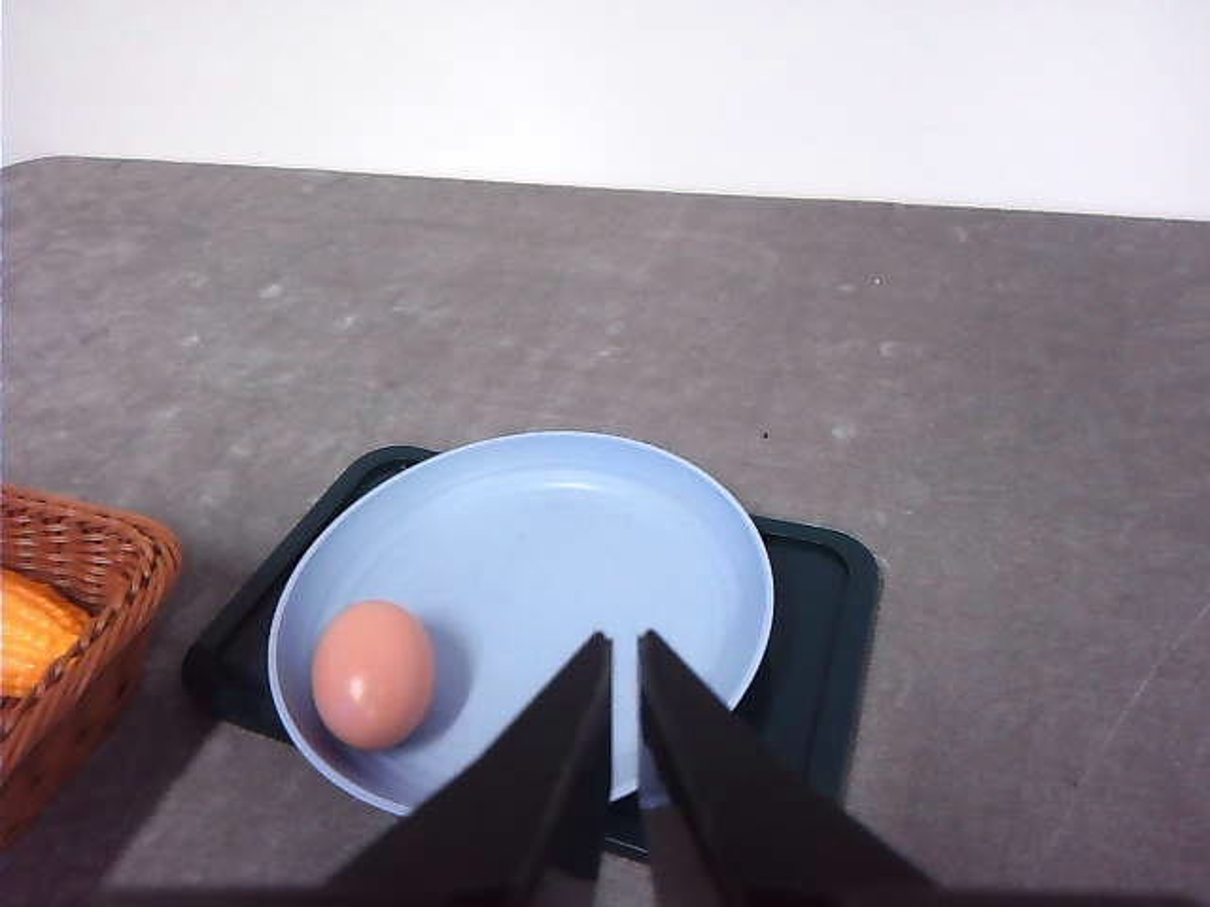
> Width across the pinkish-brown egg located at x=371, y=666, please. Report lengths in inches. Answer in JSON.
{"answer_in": 1.6}
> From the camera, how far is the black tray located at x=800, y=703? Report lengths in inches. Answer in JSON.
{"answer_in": 12.8}
